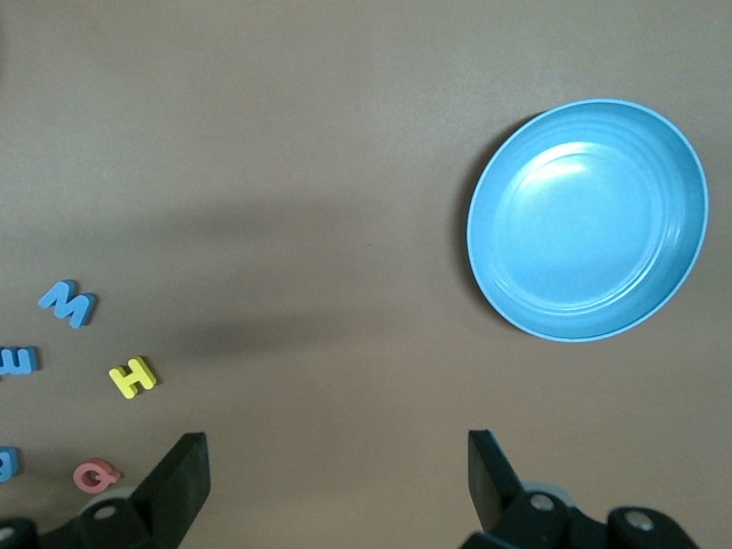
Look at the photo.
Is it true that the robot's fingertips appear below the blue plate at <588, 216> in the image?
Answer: Yes
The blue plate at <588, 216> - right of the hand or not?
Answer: Yes
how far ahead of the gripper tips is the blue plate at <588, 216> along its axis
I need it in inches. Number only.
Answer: 8.8
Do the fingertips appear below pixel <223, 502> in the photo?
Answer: No
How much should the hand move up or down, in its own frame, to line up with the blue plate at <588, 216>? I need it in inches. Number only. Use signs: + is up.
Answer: 3.4
